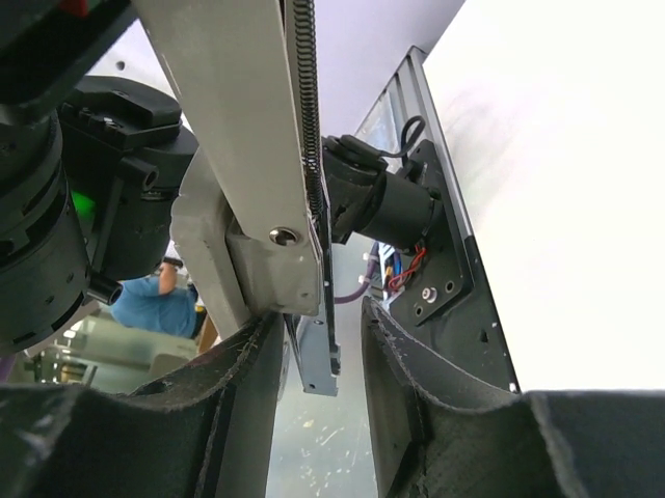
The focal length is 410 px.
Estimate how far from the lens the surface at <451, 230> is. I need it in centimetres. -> 34.0
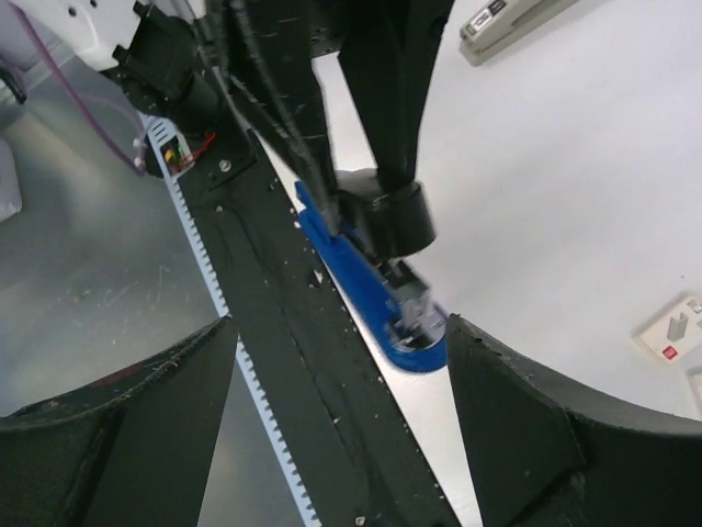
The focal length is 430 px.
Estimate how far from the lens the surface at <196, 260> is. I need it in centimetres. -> 49.6
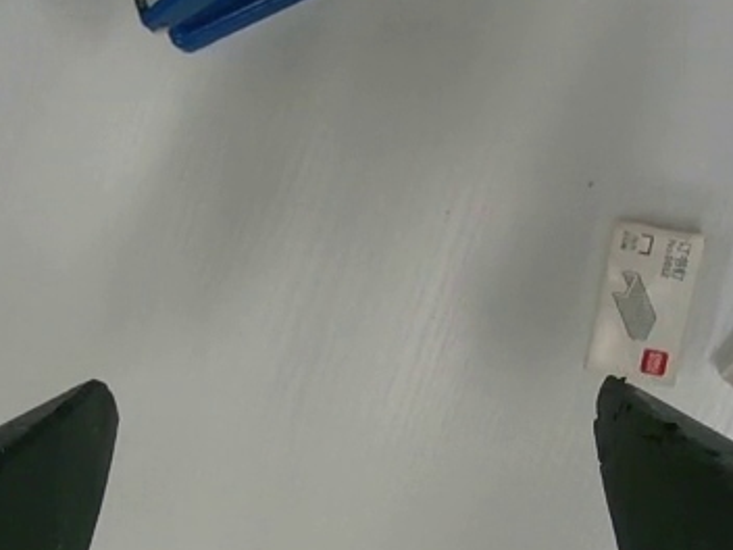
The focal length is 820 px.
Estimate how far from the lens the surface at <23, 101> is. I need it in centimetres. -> 36.5
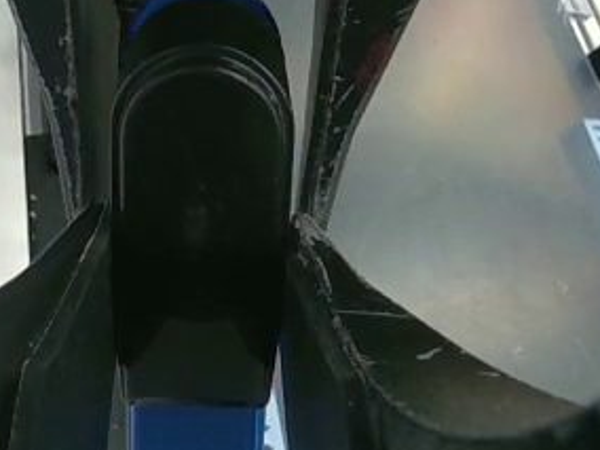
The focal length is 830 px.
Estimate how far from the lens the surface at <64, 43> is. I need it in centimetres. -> 16.0
